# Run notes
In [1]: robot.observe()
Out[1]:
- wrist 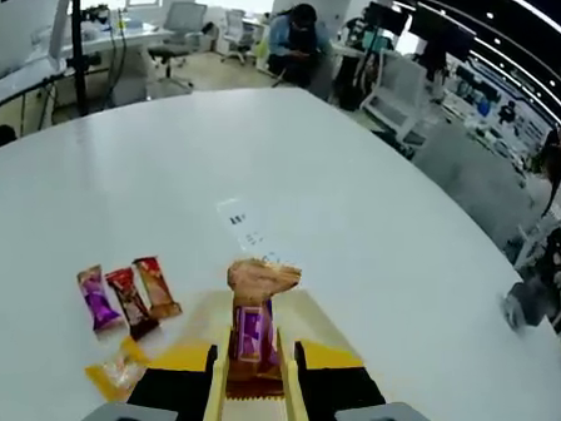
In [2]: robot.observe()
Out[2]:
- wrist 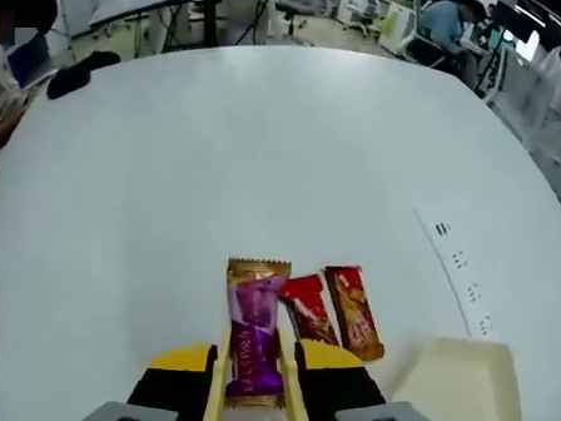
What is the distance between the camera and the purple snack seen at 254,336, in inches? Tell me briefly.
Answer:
The depth is 4.7 inches.
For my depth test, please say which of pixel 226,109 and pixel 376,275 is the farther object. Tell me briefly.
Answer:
My answer is pixel 226,109.
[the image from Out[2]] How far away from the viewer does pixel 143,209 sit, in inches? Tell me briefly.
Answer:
The camera is 9.0 inches from pixel 143,209.
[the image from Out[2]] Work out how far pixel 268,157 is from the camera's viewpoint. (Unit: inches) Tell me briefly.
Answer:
The camera is 11.4 inches from pixel 268,157.
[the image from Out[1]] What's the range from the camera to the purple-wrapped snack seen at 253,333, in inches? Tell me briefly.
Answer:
I'd estimate 4.6 inches.
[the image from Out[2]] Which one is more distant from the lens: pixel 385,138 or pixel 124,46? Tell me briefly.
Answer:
Pixel 124,46 is further.
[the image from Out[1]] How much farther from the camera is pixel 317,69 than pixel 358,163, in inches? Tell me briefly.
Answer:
That's about 54.8 inches.
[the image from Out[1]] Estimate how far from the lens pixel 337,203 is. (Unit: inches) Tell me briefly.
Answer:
Pixel 337,203 sits about 19.3 inches away.
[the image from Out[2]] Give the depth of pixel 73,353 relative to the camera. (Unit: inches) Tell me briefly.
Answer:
The camera is 5.5 inches from pixel 73,353.
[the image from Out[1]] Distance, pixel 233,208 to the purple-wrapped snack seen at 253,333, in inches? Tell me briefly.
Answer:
About 12.1 inches apart.
